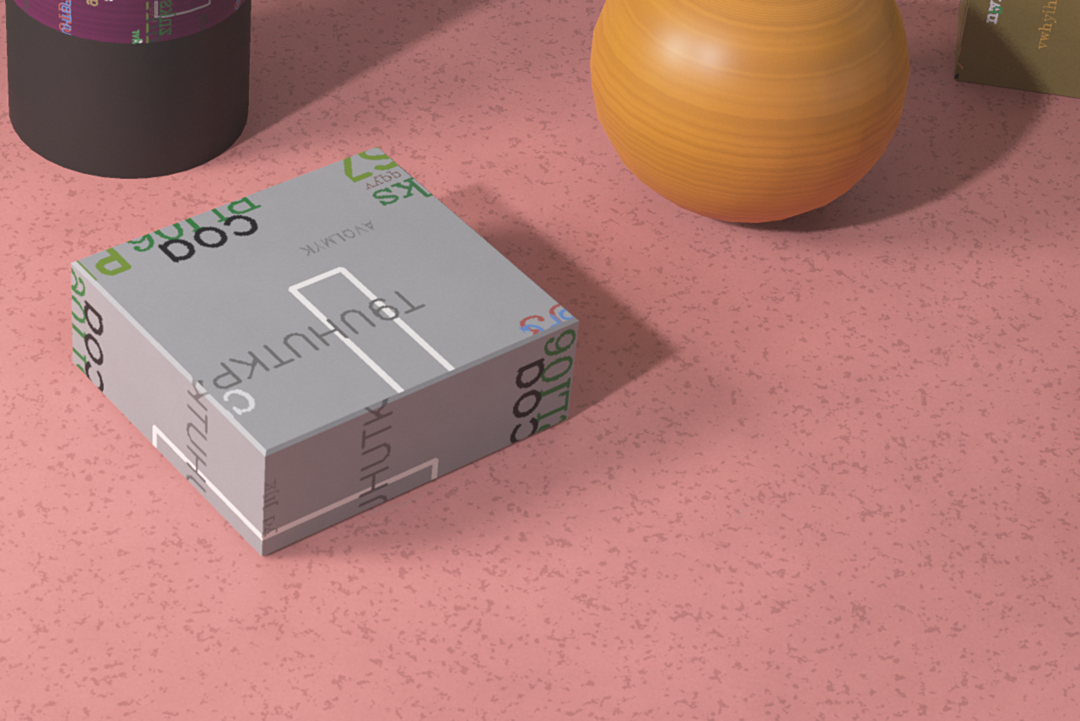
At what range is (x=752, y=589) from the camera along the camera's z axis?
0.680 metres

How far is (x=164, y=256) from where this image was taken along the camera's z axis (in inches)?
27.68

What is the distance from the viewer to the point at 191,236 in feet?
2.327

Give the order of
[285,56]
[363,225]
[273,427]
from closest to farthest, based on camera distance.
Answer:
[273,427] < [363,225] < [285,56]

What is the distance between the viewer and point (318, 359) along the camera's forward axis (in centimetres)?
68.0

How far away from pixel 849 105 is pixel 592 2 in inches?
5.12

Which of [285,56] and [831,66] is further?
[285,56]

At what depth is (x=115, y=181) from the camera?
77.2cm

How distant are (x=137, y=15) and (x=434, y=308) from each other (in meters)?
0.110

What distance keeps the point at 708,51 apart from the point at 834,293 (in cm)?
7.0

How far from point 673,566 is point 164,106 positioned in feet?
0.584

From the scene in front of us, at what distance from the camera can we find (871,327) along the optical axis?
29.63 inches

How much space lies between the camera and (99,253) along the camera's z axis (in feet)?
2.303

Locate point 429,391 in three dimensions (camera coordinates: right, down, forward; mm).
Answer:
(-24, 7, 679)

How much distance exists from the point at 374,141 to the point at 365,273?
9.7cm

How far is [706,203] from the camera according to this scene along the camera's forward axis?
75.6cm

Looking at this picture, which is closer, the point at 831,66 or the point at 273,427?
the point at 273,427

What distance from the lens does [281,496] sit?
0.667 metres

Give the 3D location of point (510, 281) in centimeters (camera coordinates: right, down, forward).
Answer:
(-0.7, -1.8, 70.6)

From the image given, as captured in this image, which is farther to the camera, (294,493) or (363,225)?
(363,225)

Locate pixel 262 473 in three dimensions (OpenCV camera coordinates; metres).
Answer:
(-0.058, 0.023, 0.659)

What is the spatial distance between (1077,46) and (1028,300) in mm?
91

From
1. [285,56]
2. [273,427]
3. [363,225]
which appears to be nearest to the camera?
[273,427]
